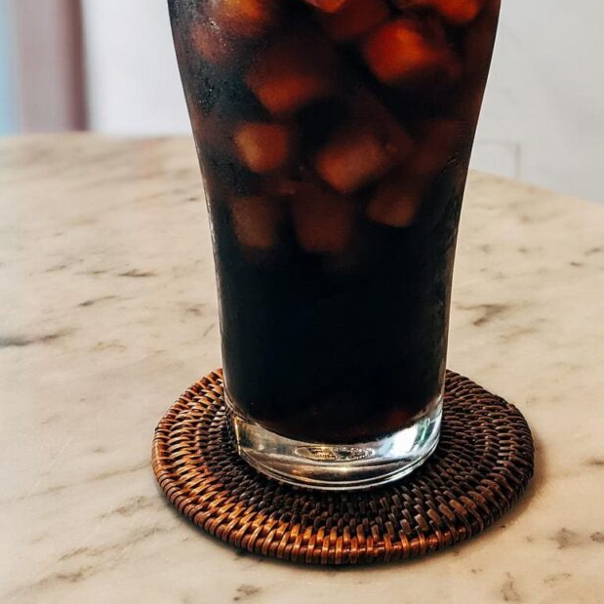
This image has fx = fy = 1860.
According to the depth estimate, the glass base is 469 mm from the camera.
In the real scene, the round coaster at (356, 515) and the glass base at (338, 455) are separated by 20 mm, point to point.
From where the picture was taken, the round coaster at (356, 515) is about 454 mm away.
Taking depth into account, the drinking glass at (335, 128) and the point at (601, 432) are 121 mm apart.
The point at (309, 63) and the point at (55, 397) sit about 140 mm from each other.
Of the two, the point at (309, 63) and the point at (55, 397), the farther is the point at (55, 397).
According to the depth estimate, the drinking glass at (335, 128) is 445 mm from the camera.
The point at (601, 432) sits 496 mm from the camera.
